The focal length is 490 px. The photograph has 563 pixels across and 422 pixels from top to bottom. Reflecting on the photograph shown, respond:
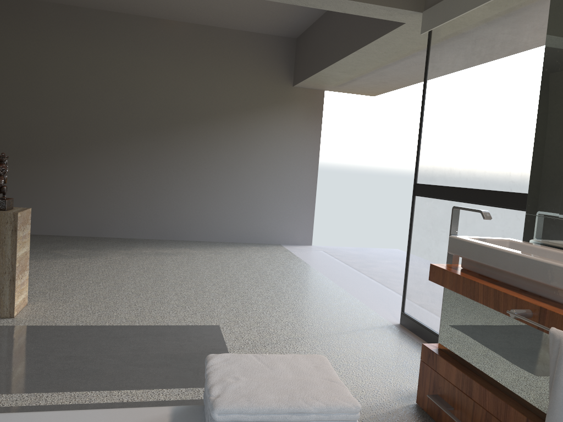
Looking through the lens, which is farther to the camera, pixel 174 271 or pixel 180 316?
pixel 174 271

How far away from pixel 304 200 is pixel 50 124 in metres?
3.61

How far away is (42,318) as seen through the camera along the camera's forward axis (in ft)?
10.6

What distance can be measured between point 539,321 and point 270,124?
568cm

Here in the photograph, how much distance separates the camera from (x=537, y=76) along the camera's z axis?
4.66m

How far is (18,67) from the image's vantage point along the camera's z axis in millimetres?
6207

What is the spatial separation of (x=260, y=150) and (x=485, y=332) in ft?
17.4

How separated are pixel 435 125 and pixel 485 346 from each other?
440 cm

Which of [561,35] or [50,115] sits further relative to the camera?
[50,115]

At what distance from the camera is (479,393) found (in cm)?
197

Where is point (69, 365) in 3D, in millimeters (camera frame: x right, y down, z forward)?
(-1111, 834, 2557)

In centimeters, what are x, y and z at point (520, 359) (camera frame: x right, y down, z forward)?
(90, 57, 182)

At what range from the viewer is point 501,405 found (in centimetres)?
184

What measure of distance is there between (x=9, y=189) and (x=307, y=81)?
4154 mm

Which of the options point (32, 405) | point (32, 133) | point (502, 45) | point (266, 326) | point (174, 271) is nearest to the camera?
point (32, 405)

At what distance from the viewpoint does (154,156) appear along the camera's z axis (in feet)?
22.0

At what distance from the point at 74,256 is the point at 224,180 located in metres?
2.40

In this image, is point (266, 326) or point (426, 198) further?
point (426, 198)

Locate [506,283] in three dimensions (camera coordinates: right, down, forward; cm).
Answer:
(93, 32, 201)

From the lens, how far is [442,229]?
5.61 m

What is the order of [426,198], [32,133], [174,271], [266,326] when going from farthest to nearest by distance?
[32,133] → [426,198] → [174,271] → [266,326]

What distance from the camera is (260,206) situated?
711 centimetres

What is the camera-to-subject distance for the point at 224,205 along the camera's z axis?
6.99 m
